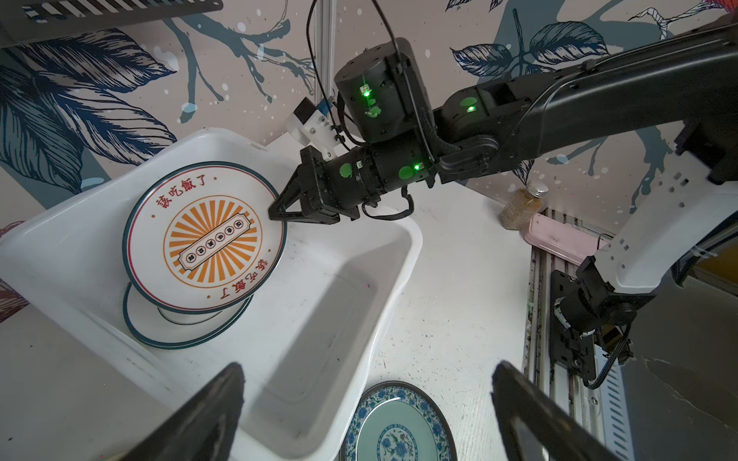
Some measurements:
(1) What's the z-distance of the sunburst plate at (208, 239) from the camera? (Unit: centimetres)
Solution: About 31.1 centimetres.
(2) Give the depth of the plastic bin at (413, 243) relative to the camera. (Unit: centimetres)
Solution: About 37.0 centimetres.
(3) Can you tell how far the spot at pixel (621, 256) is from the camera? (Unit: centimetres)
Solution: About 36.2 centimetres.
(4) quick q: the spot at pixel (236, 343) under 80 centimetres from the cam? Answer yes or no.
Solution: Yes.
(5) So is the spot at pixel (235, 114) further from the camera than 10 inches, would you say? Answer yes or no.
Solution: Yes.
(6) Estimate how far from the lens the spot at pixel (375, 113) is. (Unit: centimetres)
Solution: About 22.5 centimetres.
